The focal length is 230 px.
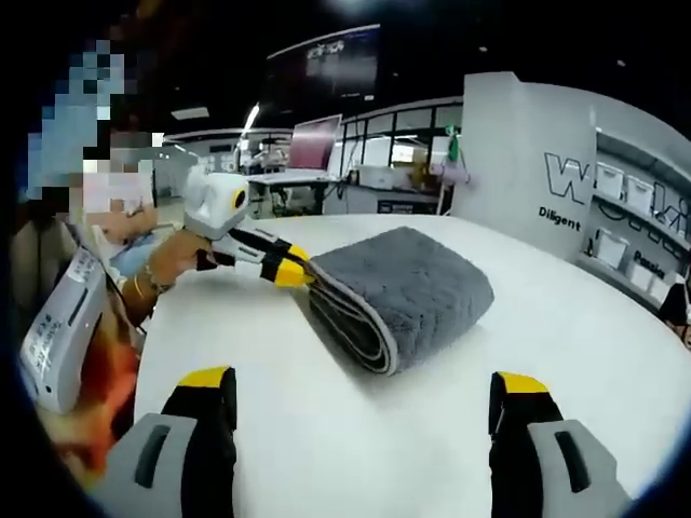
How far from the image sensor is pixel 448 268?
0.233 metres

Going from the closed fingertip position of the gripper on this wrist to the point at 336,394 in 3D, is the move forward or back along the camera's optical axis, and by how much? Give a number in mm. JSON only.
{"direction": "forward", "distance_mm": 32}

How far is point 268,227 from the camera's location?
23.12 inches

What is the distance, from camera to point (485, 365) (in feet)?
0.635

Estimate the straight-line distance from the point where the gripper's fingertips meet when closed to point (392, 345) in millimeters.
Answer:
31

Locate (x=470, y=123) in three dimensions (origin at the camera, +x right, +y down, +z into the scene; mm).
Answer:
(1400, -1837, 2183)

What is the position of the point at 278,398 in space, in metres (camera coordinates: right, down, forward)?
(-0.061, 0.098, 0.147)

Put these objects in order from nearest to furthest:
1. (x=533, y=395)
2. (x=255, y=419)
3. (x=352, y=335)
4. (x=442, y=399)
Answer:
(x=533, y=395) < (x=255, y=419) < (x=442, y=399) < (x=352, y=335)

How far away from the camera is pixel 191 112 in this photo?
10.268ft

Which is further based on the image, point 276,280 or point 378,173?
point 378,173

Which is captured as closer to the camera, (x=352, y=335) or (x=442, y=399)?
(x=442, y=399)

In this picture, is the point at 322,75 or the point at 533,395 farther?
the point at 322,75

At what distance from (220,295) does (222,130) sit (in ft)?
21.626

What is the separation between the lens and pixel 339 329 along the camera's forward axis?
216mm

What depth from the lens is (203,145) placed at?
436.6 centimetres

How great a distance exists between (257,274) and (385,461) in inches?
11.92

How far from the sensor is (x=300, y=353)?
0.197 meters

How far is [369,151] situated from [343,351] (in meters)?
5.464

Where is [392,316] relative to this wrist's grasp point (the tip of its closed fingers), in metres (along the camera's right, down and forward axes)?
(0.014, -0.021, 0.036)

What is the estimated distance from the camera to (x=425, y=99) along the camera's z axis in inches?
127.45

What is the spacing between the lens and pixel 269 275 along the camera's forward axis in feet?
0.827

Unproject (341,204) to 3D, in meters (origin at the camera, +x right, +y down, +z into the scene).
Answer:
(-0.204, -0.807, 2.736)

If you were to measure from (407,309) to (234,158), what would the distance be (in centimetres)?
653.9

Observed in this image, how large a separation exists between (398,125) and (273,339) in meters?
4.939

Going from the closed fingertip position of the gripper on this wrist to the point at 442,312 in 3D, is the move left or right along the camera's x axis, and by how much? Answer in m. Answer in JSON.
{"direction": "right", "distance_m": 0.058}

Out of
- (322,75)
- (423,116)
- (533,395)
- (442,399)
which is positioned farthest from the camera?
(423,116)

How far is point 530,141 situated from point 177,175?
23.926 feet
